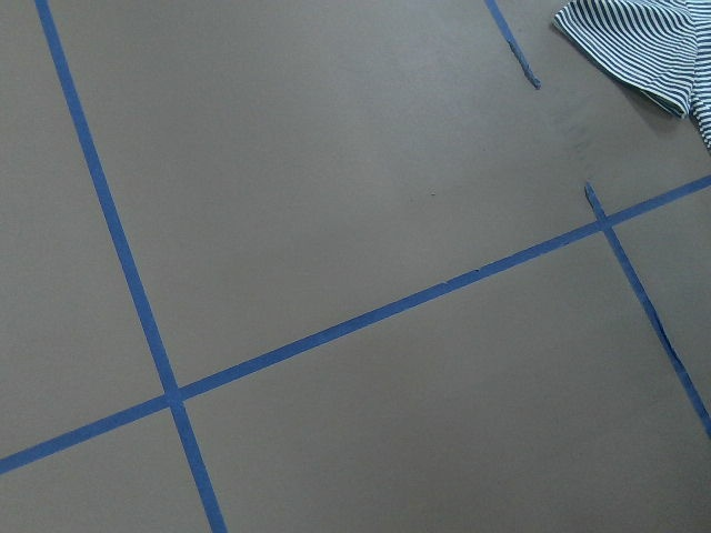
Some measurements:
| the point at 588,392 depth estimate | 43.8 centimetres. |
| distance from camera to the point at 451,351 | 42.9 centimetres. |
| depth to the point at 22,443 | 36.7 centimetres. |
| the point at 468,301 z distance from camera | 44.1 centimetres. |
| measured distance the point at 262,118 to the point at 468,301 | 23.9 centimetres. |
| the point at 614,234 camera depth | 47.8 centimetres. |
